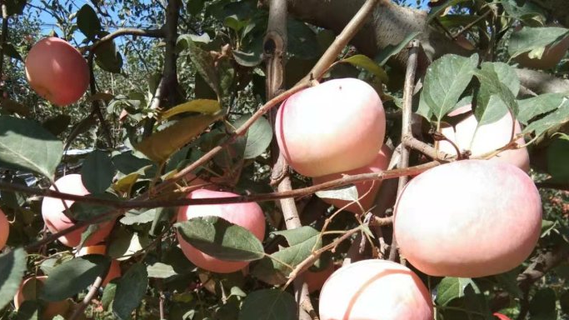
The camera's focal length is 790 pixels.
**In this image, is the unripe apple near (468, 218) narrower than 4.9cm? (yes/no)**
No

